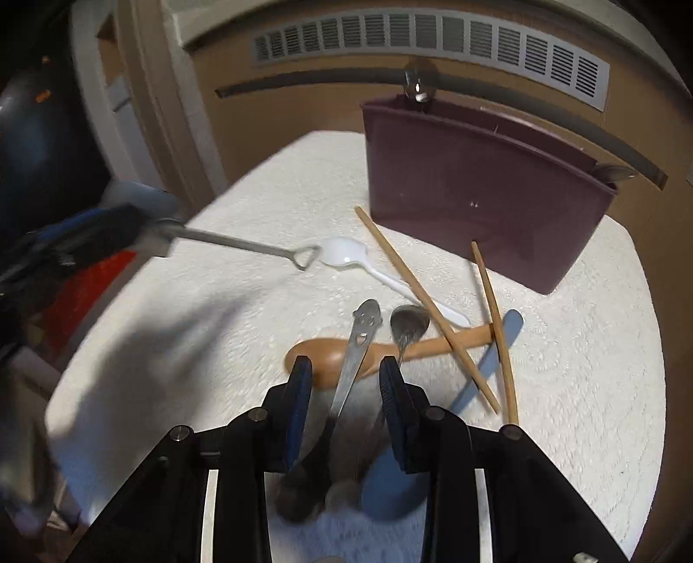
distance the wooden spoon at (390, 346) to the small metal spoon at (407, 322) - 22 mm
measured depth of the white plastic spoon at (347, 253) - 200 mm
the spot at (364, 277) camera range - 194 mm
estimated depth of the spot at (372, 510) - 86 mm
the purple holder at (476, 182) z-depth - 148 mm
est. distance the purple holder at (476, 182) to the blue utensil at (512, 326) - 98 mm
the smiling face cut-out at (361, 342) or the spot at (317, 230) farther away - the spot at (317, 230)
